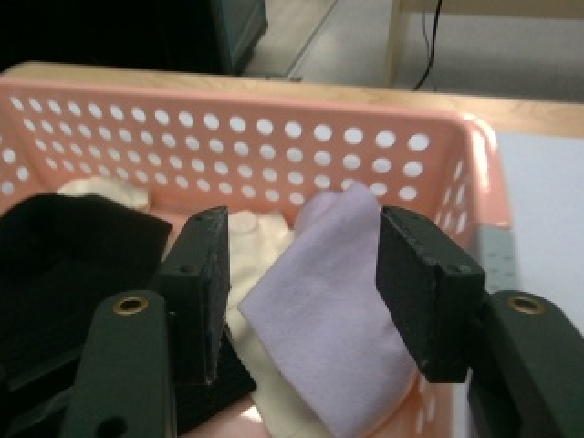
> How far apart are the spot at pixel 484,75 and the lilac cloth located at 334,311 in real space, point to point (cm)? No need to be exact.
roughly 175 centimetres
> How long would a straight line from the spot at pixel 174,234 to the pink basket located at 252,137 be (cm)? No need to be exact.
roughly 8 centimetres
> i need the depth for the lilac cloth located at 334,311
Answer in cm. No need to be exact.
roughly 17 centimetres
> Say which is more distant from the camera: the pink basket located at 252,137 or the spot at pixel 453,292.
the pink basket located at 252,137
> From the viewpoint of this shot, is the spot at pixel 542,258 under 50 centimetres away?
yes
> Tell me the distance from the camera to the spot at pixel 484,75. Answer in cm. No need to be exact.
roughly 162 centimetres
